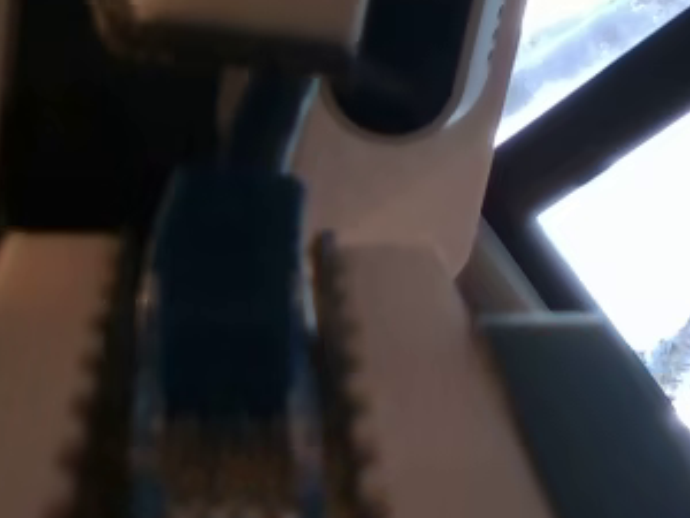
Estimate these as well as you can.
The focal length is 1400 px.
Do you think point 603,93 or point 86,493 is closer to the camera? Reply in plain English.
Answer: Point 86,493, I think.
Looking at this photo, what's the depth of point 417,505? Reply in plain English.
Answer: It's about 8.4 cm away.
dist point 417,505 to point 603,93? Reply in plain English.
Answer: Just about 250.7 cm.
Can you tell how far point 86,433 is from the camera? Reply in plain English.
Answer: Point 86,433 sits about 9.0 cm away.
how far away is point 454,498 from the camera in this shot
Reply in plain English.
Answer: About 8.5 cm.
